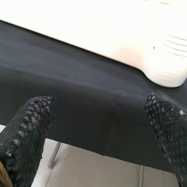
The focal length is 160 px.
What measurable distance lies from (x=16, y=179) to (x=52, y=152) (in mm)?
853

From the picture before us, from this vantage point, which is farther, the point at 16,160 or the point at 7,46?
the point at 7,46

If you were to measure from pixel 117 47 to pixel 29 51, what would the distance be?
0.141 meters

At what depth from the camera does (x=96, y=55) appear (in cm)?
25.9

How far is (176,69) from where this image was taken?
8.19 inches

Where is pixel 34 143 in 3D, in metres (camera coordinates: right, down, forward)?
(-0.026, 0.022, 0.067)

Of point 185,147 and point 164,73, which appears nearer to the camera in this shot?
point 185,147

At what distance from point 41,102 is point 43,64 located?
0.517ft

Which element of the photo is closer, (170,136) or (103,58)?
(170,136)

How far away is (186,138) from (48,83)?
17.7 centimetres

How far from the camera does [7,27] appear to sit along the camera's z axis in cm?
29.1

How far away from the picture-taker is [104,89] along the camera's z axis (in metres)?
0.210

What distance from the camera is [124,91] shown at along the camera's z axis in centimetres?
21.0

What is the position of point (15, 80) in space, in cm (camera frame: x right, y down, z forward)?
(-11.1, -1.9, 21.4)

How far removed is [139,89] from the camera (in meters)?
0.217

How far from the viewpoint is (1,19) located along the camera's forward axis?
0.981ft

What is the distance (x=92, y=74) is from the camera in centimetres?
22.8

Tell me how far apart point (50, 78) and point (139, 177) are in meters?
0.776

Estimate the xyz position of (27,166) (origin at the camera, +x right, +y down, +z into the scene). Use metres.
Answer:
(-0.026, 0.029, 0.061)

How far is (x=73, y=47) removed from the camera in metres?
0.269

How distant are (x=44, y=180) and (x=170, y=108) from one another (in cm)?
81.8
